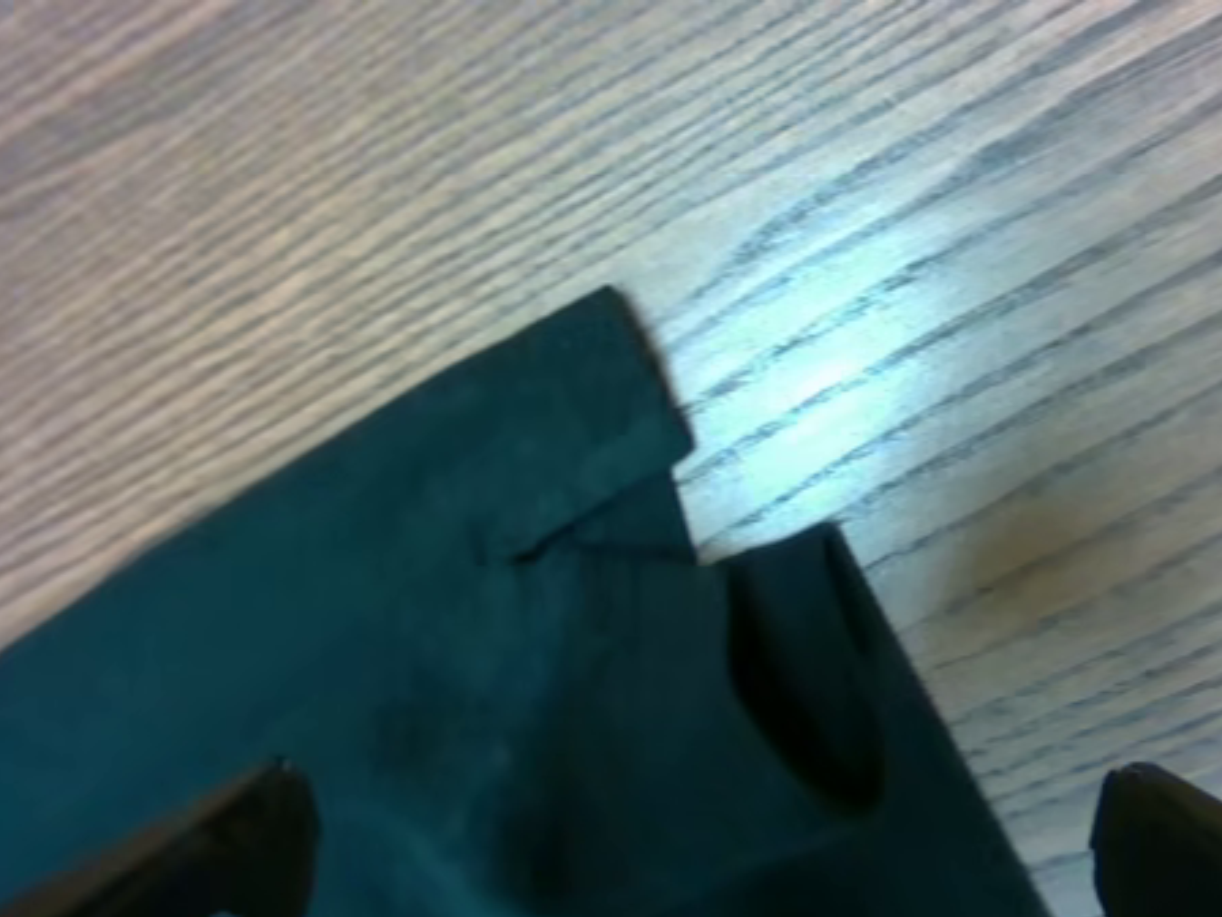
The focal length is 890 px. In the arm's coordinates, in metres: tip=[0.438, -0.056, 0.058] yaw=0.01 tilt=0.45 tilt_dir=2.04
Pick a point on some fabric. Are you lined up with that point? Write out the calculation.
Fabric: at (611, 733)
Going straight down, the gripper lands at: (780, 668)
Gap right in the image ≈ -0.032 m
Gap up in the image ≈ -0.015 m
Image right, in the arm's axes = (cos(yaw), sin(yaw)) = (cos(0.01), sin(0.01)) = (1.000, 0.010)
Image up, in the arm's axes = (-sin(yaw), cos(yaw)) = (-0.010, 1.000)
Move = gap right × image right + gap up × image up = -0.032 × (1.000, 0.010) + (-0.015) × (-0.010, 1.000) = (-0.032, -0.015) m
Goal = tip + move = (0.438, -0.056) + (-0.032, -0.015) = (0.406, -0.071) m
Distance to move = √((-0.032)² + (-0.015)²) = 0.035 m
Lined up (within 0.02 m)? 0.035 ≥ 0.02, so no
